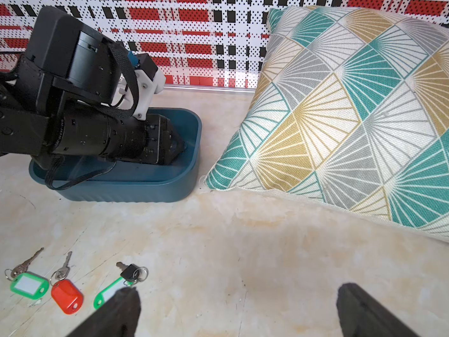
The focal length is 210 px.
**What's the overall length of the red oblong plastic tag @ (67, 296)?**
4.6 centimetres.

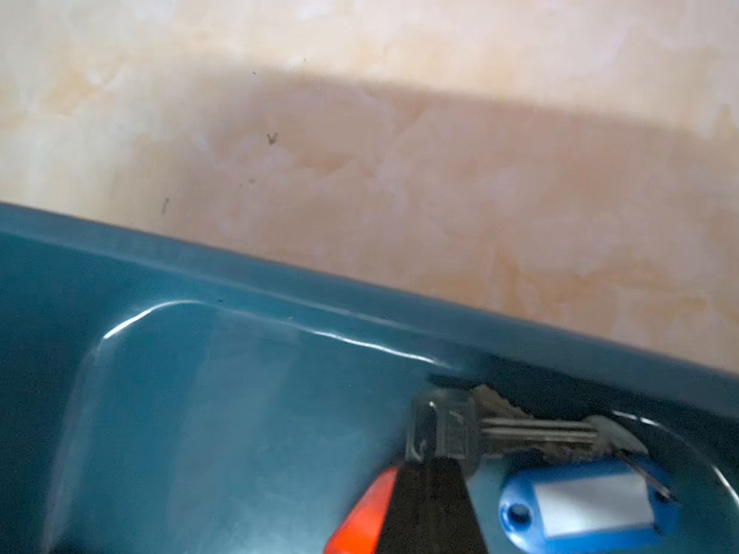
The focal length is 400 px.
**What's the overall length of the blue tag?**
4.5 centimetres.

